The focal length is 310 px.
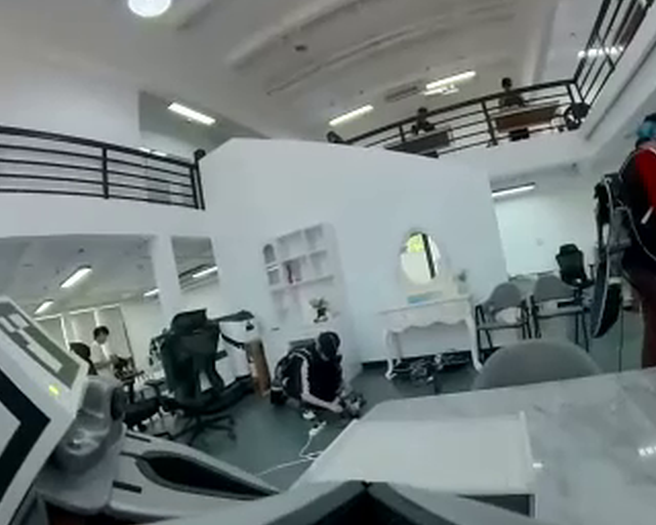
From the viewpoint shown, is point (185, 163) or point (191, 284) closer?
point (185, 163)

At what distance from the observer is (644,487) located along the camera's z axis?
6.62 inches

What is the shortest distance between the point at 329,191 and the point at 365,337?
182.2cm

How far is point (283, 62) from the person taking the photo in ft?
20.932

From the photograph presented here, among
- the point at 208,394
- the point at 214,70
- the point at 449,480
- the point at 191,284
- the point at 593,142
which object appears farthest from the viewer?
the point at 191,284

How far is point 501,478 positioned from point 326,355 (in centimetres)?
219.3

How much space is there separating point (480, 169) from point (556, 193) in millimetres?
2807

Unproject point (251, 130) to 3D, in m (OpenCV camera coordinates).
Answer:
(-1.767, -3.038, 7.102)

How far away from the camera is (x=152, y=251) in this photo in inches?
164.36

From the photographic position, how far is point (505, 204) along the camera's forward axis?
16.596ft

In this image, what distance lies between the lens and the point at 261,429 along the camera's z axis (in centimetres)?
243.6

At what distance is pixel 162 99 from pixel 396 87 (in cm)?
517.9

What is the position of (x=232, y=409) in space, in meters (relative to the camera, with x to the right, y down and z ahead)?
(-1.132, 1.619, 3.235)

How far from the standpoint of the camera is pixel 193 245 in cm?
510.2

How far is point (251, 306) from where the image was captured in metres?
4.400

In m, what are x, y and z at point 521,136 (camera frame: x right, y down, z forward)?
(3.188, -2.304, 4.679)

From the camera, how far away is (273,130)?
298.02 inches

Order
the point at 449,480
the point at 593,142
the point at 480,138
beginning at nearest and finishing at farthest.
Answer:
the point at 449,480 < the point at 593,142 < the point at 480,138

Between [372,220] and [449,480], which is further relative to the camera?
[372,220]

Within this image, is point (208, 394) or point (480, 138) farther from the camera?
point (480, 138)

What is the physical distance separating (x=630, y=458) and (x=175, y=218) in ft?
16.448

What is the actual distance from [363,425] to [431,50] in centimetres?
787.4

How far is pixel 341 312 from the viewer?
3.672m
